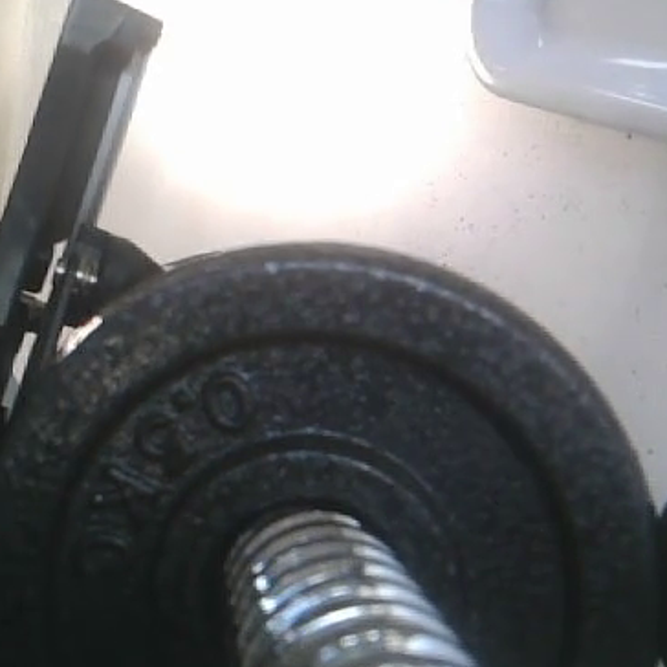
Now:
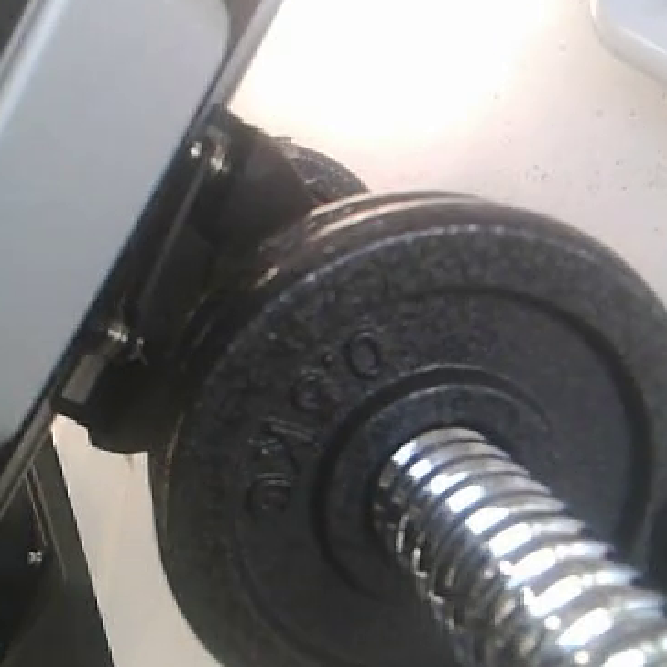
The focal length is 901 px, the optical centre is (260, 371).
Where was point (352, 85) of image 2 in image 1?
[290, 187]
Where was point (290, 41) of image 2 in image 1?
[232, 162]
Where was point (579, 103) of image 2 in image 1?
[486, 150]
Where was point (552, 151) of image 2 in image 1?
[472, 200]
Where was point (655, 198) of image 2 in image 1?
[572, 220]
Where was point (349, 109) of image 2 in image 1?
[291, 209]
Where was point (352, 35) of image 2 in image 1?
[282, 142]
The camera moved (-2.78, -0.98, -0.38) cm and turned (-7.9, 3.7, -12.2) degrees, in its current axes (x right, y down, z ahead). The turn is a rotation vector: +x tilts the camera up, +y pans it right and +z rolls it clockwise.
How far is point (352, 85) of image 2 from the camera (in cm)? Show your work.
Match in image 1: (290, 187)
Lens distortion: small
Corrected for the turn = (290, 187) rotated by (7.9, -3.7, 12.2) degrees = (285, 59)
Shift in x = 285 - 352 = -67 px
Pixels from centre = 285 - 260 = 25 px
Depth = (focal length * move right - pixels from centre * move ahead) / shift = (901 * (-2.78) - 25 * (-0.38)) / (-67) = (-2504.78 - (-9.5)) / (-67) = -2495.28 / (-67) = 37.2 cm
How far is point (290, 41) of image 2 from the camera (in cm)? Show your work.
Match in image 1: (232, 162)
Lens distortion: small
Corrected for the turn = (232, 162) rotated by (7.9, -3.7, 12.2) degrees = (232, 18)
Shift in x = 232 - 290 = -58 px
Pixels from centre = 232 - 260 = -28 px
Depth = (focal length * move right - pixels from centre * move ahead) / shift = (901 * (-2.78) - (-28) * (-0.38)) / (-58) = (-2504.78 - 10.64) / (-58) = -2515.42 / (-58) = 43.4 cm
